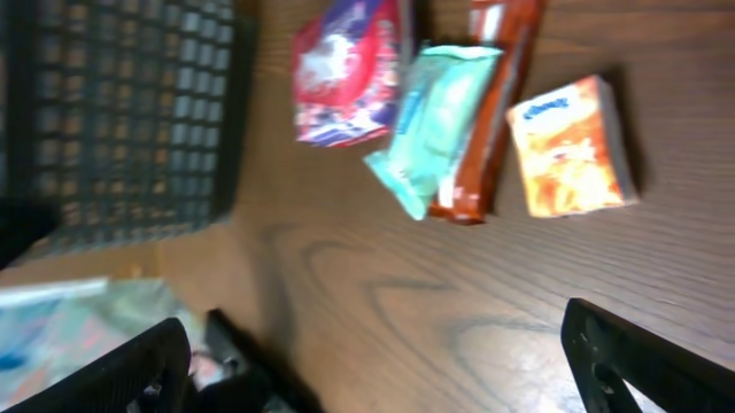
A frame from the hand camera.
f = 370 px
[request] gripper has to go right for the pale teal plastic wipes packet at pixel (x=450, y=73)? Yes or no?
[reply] yes
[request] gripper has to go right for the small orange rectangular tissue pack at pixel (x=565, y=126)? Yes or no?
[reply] yes
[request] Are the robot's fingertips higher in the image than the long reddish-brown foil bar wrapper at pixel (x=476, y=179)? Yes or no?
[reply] no
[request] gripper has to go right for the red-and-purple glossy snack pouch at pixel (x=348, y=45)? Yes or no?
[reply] no
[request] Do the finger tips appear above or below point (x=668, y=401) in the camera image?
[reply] above
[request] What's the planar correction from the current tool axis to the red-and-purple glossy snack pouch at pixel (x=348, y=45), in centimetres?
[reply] 1.4 centimetres left / 6.4 centimetres up
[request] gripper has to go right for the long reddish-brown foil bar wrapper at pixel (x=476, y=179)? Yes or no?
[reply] yes
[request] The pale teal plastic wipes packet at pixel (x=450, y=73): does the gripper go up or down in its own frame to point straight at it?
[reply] up
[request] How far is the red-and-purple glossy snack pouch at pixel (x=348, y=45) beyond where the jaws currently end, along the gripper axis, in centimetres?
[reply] 25.6 centimetres
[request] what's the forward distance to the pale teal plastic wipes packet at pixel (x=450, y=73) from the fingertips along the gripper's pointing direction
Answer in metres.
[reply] 0.196 metres
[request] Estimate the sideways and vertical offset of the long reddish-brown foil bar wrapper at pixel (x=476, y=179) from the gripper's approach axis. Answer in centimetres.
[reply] 7.7 centimetres right / 2.1 centimetres down
